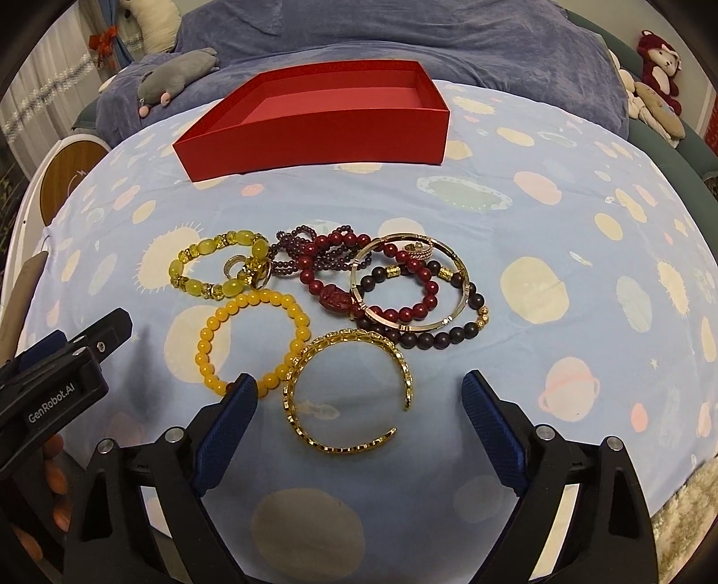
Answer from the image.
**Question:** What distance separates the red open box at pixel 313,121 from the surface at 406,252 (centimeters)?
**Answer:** 13 centimetres

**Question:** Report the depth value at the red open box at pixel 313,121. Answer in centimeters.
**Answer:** 17 centimetres

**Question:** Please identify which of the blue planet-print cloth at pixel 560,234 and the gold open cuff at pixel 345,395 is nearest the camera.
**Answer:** The gold open cuff

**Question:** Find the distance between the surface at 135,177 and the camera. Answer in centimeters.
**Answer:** 26 centimetres

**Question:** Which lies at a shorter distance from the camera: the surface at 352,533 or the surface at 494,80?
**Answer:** The surface at 352,533

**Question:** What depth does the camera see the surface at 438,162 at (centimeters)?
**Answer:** 20 centimetres

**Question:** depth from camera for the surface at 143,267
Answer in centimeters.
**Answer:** 17 centimetres

